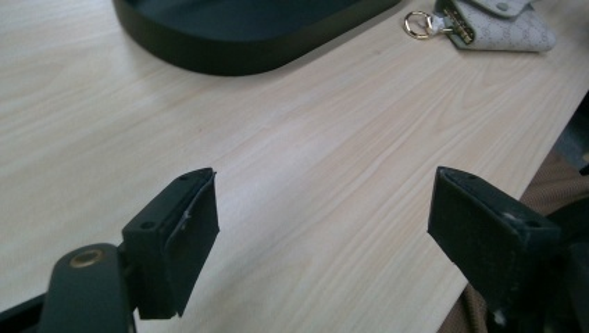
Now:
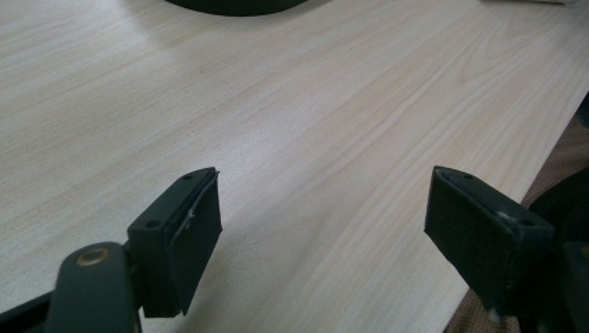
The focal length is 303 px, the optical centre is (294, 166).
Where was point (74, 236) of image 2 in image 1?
hidden
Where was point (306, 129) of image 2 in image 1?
[291, 181]
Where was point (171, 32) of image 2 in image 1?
[174, 93]
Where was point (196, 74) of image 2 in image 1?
[195, 132]
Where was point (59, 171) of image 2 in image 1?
[74, 224]
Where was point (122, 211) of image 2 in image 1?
hidden
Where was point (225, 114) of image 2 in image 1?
[220, 169]
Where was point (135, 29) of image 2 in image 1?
[143, 92]
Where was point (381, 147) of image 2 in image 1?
[359, 197]
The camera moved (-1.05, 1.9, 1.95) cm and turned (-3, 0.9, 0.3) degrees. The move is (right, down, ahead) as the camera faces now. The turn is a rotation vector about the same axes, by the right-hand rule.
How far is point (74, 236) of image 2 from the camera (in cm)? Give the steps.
In image 1: hidden, so can't triangulate
Depth ~ 11.4 cm
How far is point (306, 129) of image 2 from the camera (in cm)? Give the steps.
In image 1: (291, 181)
Lens distortion: small
With the camera's turn undone = (291, 181) rotated by (3, -0.9, -0.3) degrees = (286, 165)
Parallax in y = 165 - 129 = 36 px
Pixels from centre = 165 - 166 = -1 px
Depth = (focal length * move down - pixels from centre * move ahead) / parallax = (303 * 1.9 - (-1) * 1.95) / 36 = (575.7 - (-1.95)) / 36 = 577.65 / 36 = 16.0 cm
